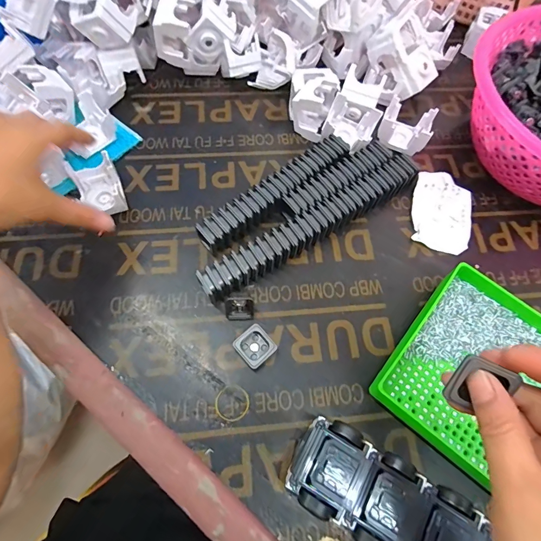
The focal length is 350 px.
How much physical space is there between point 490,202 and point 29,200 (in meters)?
0.444

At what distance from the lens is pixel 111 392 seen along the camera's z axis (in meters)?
0.290

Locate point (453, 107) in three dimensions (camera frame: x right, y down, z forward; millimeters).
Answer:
(239, -213, 456)

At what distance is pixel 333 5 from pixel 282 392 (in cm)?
42.4

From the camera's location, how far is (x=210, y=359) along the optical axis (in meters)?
0.317

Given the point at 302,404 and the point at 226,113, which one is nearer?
the point at 302,404

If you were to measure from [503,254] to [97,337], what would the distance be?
0.419 metres

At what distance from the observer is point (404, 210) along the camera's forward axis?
0.389 m

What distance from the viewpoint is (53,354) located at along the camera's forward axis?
0.306 metres

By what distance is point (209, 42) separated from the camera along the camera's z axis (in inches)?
15.86

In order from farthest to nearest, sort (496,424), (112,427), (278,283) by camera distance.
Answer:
1. (278,283)
2. (112,427)
3. (496,424)

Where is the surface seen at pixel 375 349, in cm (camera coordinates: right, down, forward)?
(9.8, 7.4, 32.7)

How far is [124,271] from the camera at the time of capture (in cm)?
34.5

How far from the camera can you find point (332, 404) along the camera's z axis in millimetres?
306

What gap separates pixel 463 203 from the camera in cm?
38.1

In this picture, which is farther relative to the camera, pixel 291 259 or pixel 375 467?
pixel 291 259

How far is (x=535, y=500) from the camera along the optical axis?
149 millimetres

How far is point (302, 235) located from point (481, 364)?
19.5 centimetres

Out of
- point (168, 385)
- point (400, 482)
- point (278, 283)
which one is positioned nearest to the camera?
point (400, 482)

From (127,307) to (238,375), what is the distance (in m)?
0.124

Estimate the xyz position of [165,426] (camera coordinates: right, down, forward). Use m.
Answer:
(-0.086, 0.127, 0.284)

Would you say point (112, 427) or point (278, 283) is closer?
point (112, 427)

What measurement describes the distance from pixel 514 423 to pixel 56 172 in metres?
0.435
